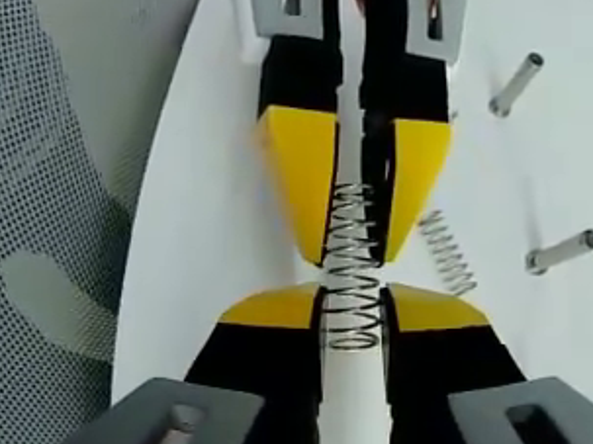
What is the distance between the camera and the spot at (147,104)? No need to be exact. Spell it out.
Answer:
twenty-seven centimetres
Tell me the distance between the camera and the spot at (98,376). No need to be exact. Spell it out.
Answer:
twenty-four centimetres
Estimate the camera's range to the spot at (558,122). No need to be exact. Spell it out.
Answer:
twenty-seven centimetres
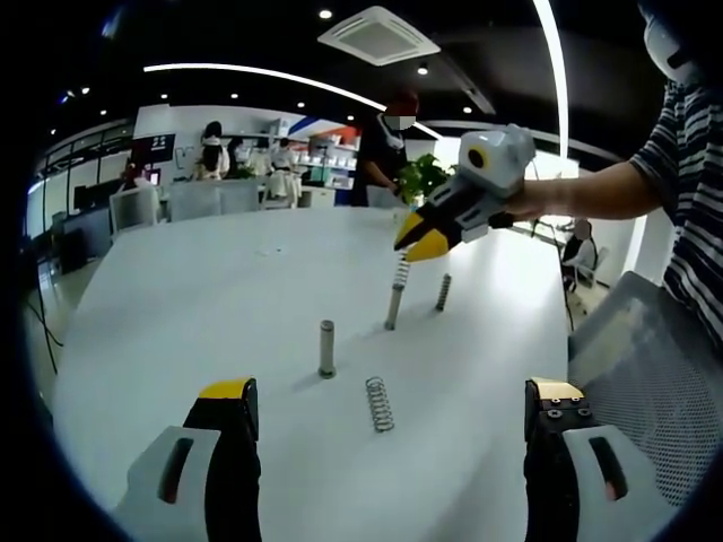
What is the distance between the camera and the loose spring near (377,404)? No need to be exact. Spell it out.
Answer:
eighteen centimetres
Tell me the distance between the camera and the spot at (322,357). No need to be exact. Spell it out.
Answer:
twenty centimetres
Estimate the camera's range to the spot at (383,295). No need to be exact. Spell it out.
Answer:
thirty-eight centimetres
